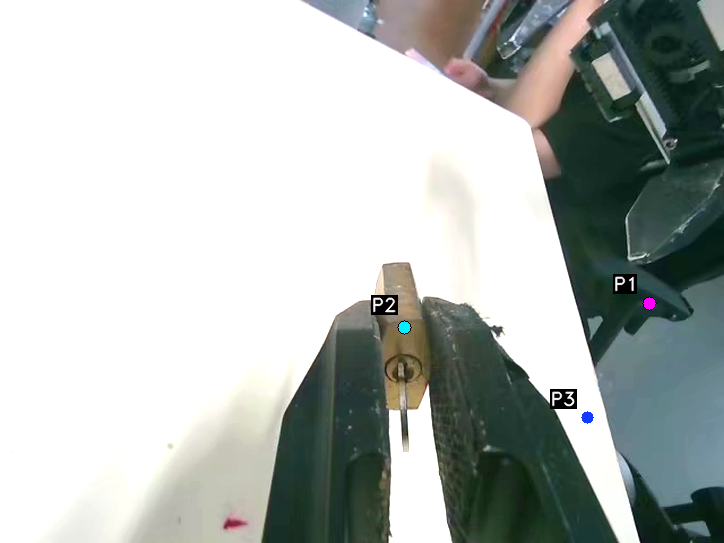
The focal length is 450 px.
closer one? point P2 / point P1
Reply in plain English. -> Point P2 is nearer.
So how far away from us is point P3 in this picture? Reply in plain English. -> It's about 23 cm away.
